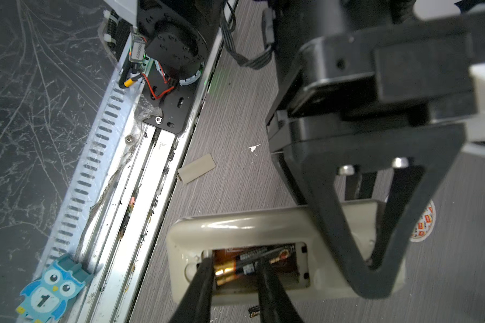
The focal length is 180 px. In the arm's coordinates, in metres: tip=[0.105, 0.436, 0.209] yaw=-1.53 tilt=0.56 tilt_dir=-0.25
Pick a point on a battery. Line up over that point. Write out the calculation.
Battery: pixel (229, 274)
Going straight down, the gripper lands at: (232, 262)
Error right in the picture: about -0.001 m
Error up in the picture: about -0.006 m
Picture right, in the arm's axes = (cos(yaw), sin(yaw)) = (cos(-1.53), sin(-1.53)) = (0.041, -0.999)
Picture up, in the arm's axes = (-sin(yaw), cos(yaw)) = (0.999, 0.041)
Move = error right * picture right + error up * picture up = -0.001 * (0.041, -0.999) + (-0.006) * (0.999, 0.041) = (-0.006, 0.001) m
Target = tip + move = (0.105, 0.436) + (-0.006, 0.001) = (0.099, 0.437) m
Length of the move = sqrt((-0.006)^2 + 0.001^2) = 0.006 m
Lined up to begin with (within 0.02 m)? 0.006 < 0.02, so yes
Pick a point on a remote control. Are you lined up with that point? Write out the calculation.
Remote control: pixel (241, 229)
Going straight down, the gripper lands at: (232, 262)
Error right in the picture: about 0.005 m
Error up in the picture: about 0.017 m
Picture right, in the arm's axes = (cos(yaw), sin(yaw)) = (cos(-1.53), sin(-1.53)) = (0.041, -0.999)
Picture up, in the arm's axes = (-sin(yaw), cos(yaw)) = (0.999, 0.041)
Move = error right * picture right + error up * picture up = 0.005 * (0.041, -0.999) + 0.017 * (0.999, 0.041) = (0.017, -0.004) m
Target = tip + move = (0.105, 0.436) + (0.017, -0.004) = (0.122, 0.432) m
Length of the move = sqrt(0.017^2 + (-0.004)^2) = 0.017 m
Lined up (within 0.02 m)? 0.017 < 0.02, so yes
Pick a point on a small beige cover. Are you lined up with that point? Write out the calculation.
Small beige cover: pixel (196, 169)
Going straight down, the gripper lands at: (232, 262)
Error right in the picture: about -0.025 m
Error up in the picture: about 0.054 m
Picture right, in the arm's axes = (cos(yaw), sin(yaw)) = (cos(-1.53), sin(-1.53)) = (0.041, -0.999)
Picture up, in the arm's axes = (-sin(yaw), cos(yaw)) = (0.999, 0.041)
Move = error right * picture right + error up * picture up = -0.025 * (0.041, -0.999) + 0.054 * (0.999, 0.041) = (0.053, 0.027) m
Target = tip + move = (0.105, 0.436) + (0.053, 0.027) = (0.158, 0.463) m
Length of the move = sqrt(0.053^2 + 0.027^2) = 0.059 m
Lined up (within 0.02 m)? 0.059 >= 0.02, so no
